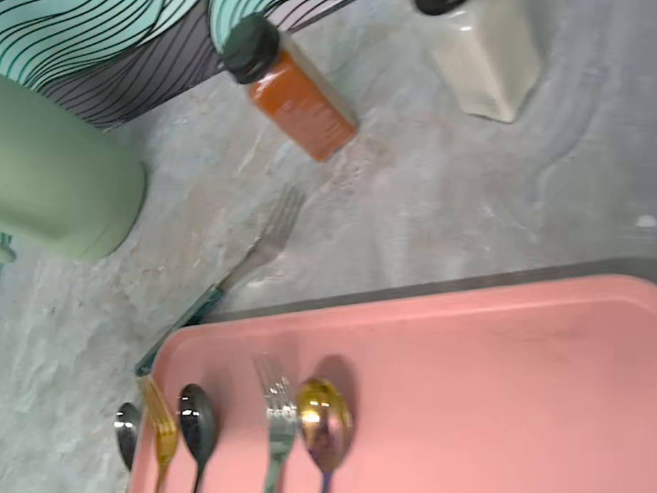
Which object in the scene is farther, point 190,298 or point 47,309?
point 47,309

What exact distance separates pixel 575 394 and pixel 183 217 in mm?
369

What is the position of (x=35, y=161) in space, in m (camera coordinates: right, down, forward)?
(-0.277, -0.073, 0.456)

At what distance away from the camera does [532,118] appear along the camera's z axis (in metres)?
0.297

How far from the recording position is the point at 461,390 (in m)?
0.253

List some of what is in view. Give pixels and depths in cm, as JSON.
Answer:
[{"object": "teal-handled fork", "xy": [264, 238], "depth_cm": 39.4}]

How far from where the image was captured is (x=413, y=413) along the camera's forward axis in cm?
26.5

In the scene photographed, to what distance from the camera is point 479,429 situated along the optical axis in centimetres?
24.4

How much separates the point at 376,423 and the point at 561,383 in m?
0.104

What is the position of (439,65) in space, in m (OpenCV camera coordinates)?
(0.066, -0.099, 0.291)

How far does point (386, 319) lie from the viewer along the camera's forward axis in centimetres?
28.8

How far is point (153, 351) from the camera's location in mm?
406

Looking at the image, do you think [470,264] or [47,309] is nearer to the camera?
[470,264]

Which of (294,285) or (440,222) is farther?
(294,285)

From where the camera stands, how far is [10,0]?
53.7 centimetres

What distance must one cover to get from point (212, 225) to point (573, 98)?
0.983ft

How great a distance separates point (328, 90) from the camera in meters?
0.356

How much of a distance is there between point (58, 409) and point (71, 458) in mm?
55
